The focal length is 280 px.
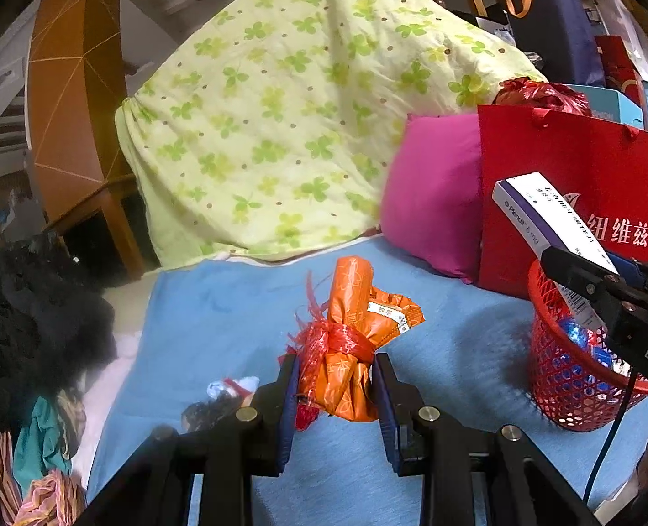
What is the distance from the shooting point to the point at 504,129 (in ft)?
0.975

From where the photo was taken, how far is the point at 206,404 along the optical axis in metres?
0.319

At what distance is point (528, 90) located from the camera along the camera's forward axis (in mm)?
359

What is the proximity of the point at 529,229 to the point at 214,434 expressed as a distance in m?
0.180

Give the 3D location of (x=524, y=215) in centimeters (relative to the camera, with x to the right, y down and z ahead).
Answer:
(11.8, -3.1, 13.3)

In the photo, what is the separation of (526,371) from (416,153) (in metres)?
0.514

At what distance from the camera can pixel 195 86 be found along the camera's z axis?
849 mm

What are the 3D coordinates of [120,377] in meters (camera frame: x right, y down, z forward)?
(-0.475, 0.248, 0.478)

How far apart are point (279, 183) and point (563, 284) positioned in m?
0.956

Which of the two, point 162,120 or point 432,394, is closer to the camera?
point 432,394

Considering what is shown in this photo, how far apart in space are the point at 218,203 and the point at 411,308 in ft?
2.936

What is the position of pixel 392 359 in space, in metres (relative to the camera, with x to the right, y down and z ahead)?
(0.096, 0.134, 0.365)

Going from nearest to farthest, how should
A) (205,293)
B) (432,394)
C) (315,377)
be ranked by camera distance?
(315,377), (432,394), (205,293)

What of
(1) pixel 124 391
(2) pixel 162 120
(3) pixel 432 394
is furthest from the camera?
(2) pixel 162 120

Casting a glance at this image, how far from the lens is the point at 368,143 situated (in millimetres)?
881

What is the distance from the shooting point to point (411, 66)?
0.612m

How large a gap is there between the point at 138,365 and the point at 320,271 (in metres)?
0.494

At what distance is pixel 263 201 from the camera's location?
94.6 cm

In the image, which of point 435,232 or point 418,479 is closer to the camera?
point 418,479

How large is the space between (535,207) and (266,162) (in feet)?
3.147

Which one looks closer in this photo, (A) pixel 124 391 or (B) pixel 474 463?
(B) pixel 474 463

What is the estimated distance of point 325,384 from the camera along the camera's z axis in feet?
0.314

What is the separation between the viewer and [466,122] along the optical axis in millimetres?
484
